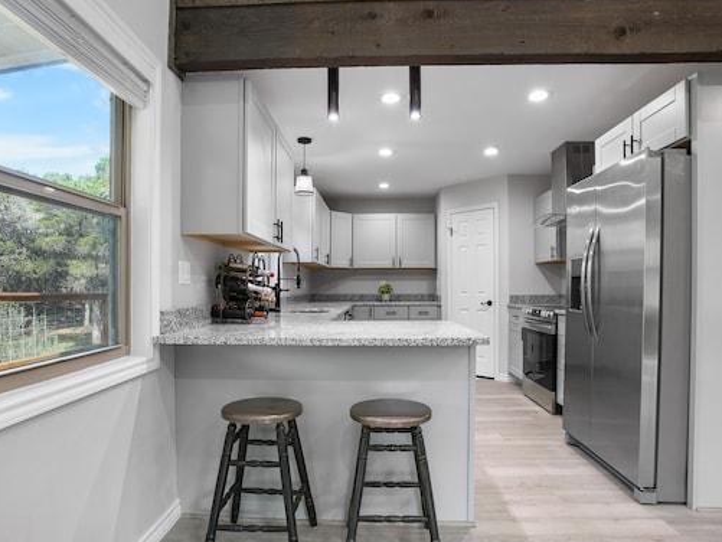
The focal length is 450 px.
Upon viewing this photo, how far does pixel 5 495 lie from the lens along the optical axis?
3.89 ft

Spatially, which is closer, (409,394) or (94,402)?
(94,402)

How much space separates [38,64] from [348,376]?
5.40 ft

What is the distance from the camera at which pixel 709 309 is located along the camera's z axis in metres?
2.25

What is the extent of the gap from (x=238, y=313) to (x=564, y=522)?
6.41ft

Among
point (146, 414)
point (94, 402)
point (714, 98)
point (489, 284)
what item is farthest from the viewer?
point (489, 284)

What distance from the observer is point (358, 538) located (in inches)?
79.0

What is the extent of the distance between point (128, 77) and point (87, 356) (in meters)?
1.07

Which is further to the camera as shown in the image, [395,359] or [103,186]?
[395,359]

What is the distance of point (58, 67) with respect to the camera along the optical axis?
1.47m

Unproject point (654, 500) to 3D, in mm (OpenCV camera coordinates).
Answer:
(1511, 1181, 2317)

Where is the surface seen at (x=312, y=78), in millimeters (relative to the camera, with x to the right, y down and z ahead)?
(-301, -1182, 2791)

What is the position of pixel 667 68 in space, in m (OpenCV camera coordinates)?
(1.81, -1.19, 2.66)

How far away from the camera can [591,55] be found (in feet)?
6.86

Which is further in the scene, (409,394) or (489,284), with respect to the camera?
(489,284)

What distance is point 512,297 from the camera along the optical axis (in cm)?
521

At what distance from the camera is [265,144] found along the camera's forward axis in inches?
106

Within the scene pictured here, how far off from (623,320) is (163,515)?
249 cm

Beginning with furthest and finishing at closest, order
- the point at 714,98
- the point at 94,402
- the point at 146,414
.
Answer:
the point at 714,98
the point at 146,414
the point at 94,402

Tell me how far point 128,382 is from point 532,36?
7.52ft

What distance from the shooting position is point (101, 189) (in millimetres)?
1766

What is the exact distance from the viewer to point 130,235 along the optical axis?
1919 millimetres

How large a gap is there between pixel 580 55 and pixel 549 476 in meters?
2.27
